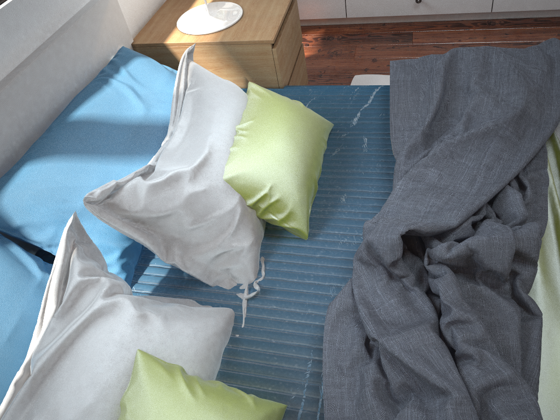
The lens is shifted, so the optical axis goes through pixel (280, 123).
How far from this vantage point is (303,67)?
2.25m

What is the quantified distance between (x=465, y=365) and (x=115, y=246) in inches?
34.3

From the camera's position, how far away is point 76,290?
993 mm

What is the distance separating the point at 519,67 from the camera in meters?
1.54

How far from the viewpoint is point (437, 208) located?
3.66 ft

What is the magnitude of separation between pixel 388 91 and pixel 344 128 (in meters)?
0.27

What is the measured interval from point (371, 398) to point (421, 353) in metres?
0.12

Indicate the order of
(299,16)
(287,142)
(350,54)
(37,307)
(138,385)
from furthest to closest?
(299,16), (350,54), (287,142), (37,307), (138,385)

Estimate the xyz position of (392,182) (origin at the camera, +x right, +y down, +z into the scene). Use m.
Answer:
(0.33, 0.18, 1.42)

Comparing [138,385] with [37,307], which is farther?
[37,307]

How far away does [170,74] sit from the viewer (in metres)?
1.74

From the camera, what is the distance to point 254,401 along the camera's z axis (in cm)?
93

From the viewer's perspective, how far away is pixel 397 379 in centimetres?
89

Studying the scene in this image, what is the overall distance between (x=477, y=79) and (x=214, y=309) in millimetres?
1049

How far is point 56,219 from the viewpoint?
47.8 inches

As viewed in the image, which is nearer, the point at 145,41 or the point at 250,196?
the point at 250,196

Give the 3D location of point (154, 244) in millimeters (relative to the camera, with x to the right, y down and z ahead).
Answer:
(-309, 298, 1173)

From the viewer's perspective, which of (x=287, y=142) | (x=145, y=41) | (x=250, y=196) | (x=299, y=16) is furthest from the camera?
(x=299, y=16)

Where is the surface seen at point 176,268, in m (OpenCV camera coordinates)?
(-0.28, 0.40, 1.31)

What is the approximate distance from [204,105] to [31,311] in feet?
2.28

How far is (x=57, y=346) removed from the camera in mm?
907

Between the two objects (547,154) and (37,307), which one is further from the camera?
(547,154)

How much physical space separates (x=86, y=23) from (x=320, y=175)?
0.96m
